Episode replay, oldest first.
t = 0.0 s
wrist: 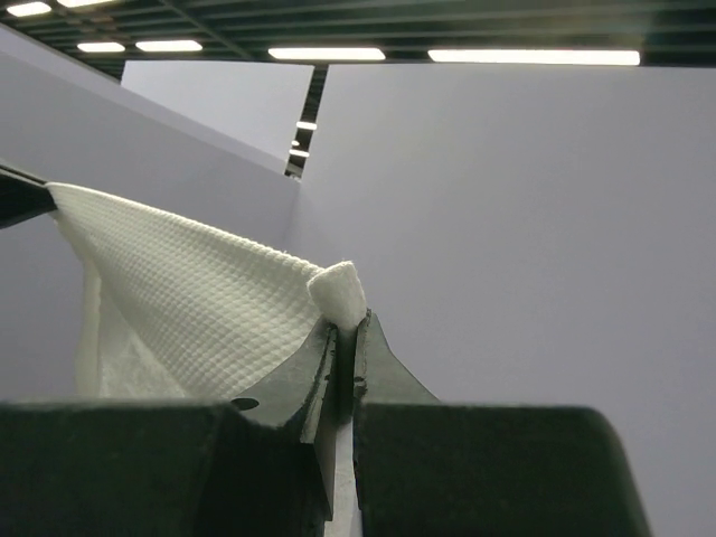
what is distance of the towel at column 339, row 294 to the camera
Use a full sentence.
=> The estimated depth of the towel at column 339, row 294 from the camera is 12.7 centimetres.
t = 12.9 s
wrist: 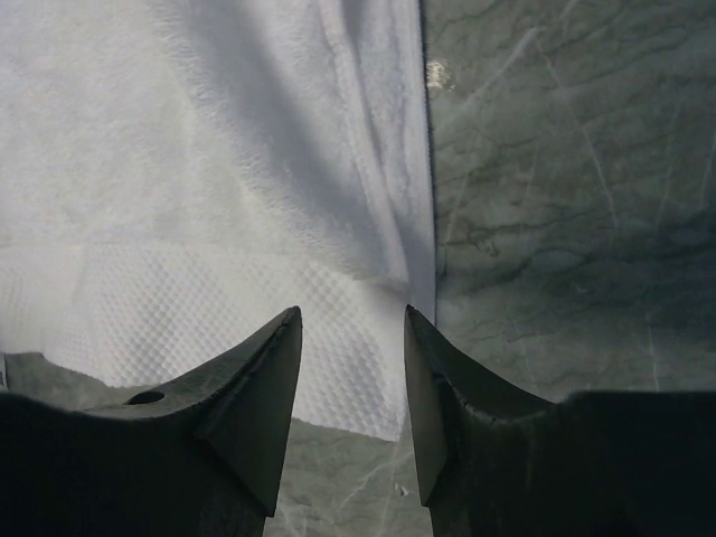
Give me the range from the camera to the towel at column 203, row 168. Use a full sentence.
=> The depth of the towel at column 203, row 168 is 19.1 centimetres.
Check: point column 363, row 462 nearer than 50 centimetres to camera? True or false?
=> True.
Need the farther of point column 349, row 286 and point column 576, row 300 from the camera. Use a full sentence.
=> Of point column 349, row 286 and point column 576, row 300, the one sitting further away is point column 349, row 286.
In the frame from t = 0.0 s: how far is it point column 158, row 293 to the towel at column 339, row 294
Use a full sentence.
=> The 3D distance between point column 158, row 293 and the towel at column 339, row 294 comes to 11.9 centimetres.
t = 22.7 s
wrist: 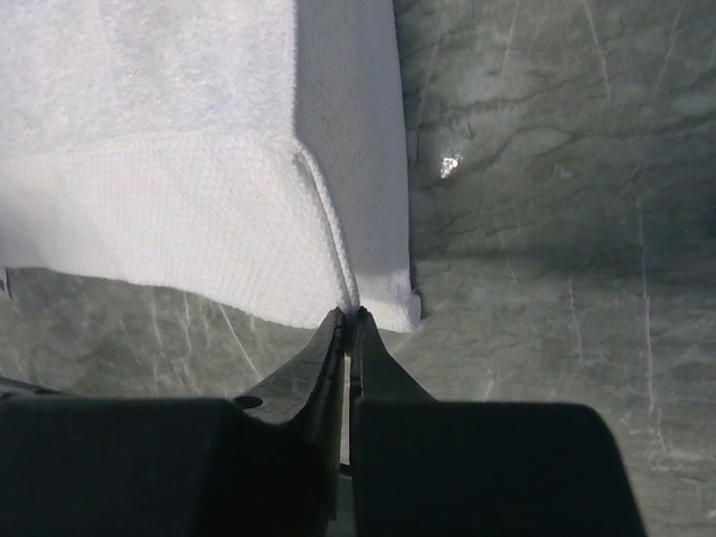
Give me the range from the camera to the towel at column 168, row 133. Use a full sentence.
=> The picture puts the towel at column 168, row 133 at a depth of 18.1 centimetres.
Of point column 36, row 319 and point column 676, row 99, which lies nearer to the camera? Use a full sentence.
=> Comparing how far point column 36, row 319 and point column 676, row 99 are from the camera, the nearer is point column 676, row 99.
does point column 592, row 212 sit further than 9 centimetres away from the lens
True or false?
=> True.
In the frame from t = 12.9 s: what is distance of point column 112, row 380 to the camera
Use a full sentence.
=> The picture puts point column 112, row 380 at a depth of 23.1 centimetres.
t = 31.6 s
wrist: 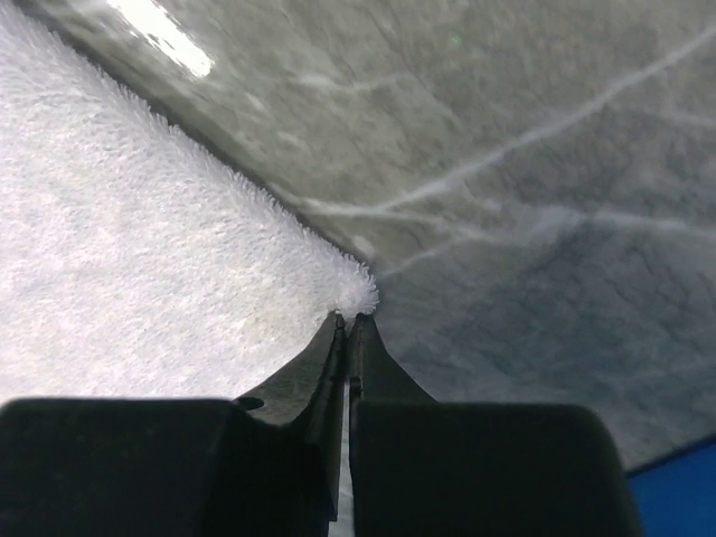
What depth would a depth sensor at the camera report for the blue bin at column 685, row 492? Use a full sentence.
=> The depth at the blue bin at column 685, row 492 is 17.2 centimetres.
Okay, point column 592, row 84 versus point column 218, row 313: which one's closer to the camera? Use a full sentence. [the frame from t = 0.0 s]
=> Looking at point column 592, row 84 and point column 218, row 313, the camera sits closer to point column 218, row 313.
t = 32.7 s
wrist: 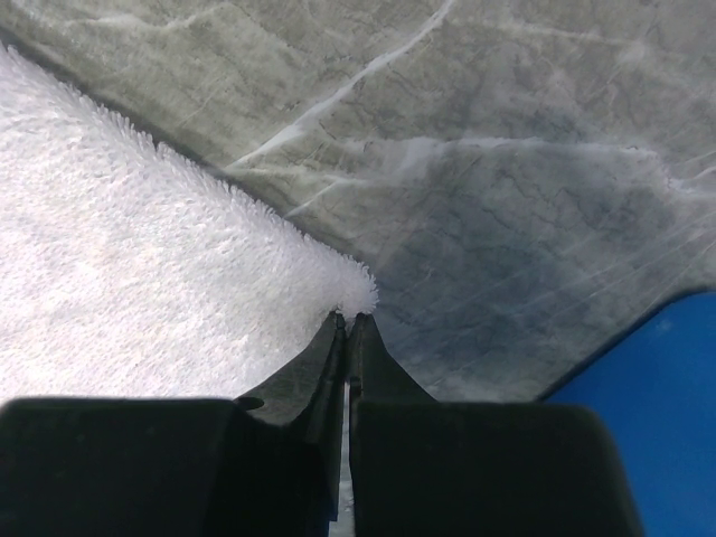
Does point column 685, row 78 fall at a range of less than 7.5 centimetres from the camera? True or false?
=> False.
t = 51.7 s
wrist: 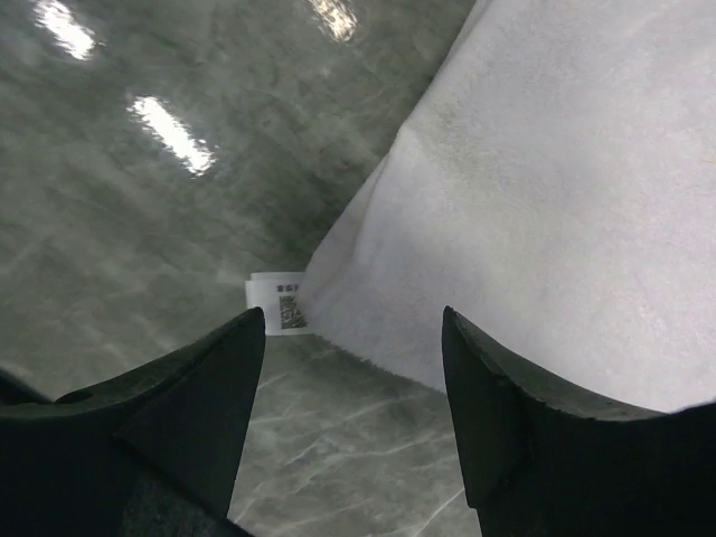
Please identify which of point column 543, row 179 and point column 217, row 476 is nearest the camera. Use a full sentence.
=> For point column 543, row 179 versus point column 217, row 476, closer to the camera is point column 217, row 476.
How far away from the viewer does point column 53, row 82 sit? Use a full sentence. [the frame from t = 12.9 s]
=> Looking through the camera, point column 53, row 82 is about 21.2 centimetres away.
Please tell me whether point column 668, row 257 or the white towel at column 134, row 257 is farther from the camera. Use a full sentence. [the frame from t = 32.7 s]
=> Between point column 668, row 257 and the white towel at column 134, row 257, the greater distance from the camera belongs to point column 668, row 257.
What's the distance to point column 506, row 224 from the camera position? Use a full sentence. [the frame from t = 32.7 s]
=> The depth of point column 506, row 224 is 14.6 centimetres.
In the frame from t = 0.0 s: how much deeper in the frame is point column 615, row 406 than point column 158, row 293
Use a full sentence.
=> The front-to-back separation from point column 158, row 293 back to point column 615, row 406 is 41.0 centimetres.
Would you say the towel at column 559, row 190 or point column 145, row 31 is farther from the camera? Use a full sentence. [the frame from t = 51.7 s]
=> In terms of distance to the camera, between the towel at column 559, row 190 and point column 145, row 31 the larger belongs to the towel at column 559, row 190.
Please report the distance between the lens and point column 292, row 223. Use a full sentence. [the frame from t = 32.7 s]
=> The distance between the lens and point column 292, row 223 is 13.0 centimetres.
